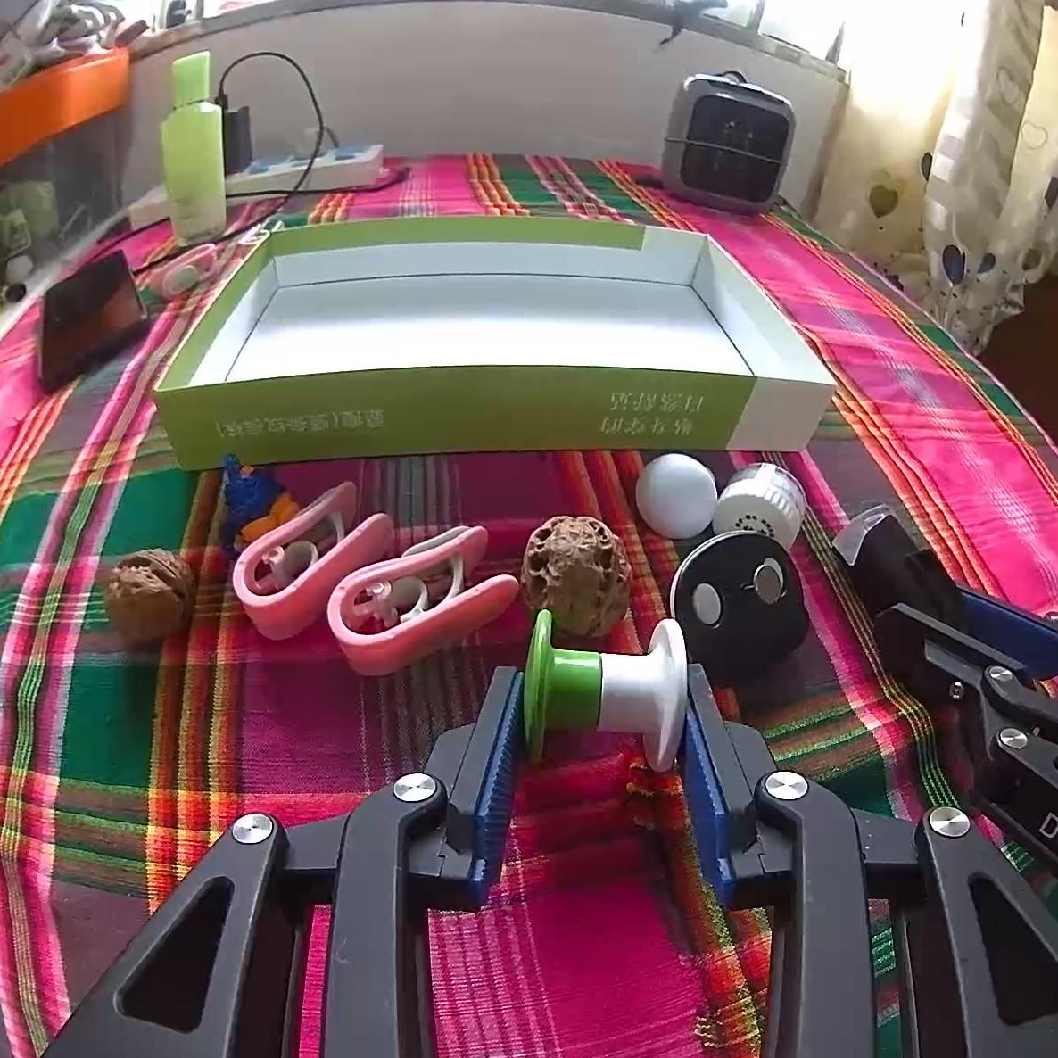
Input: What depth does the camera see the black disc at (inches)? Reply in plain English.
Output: Estimated at 5.4 in.
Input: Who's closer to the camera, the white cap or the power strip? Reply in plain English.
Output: That's the white cap.
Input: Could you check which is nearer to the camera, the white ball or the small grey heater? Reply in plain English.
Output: Going with the white ball.
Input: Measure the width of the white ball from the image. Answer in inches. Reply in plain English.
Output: Best guess: 1.0 in.
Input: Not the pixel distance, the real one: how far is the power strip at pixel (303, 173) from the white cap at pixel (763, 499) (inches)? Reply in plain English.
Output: roughly 17.6 in
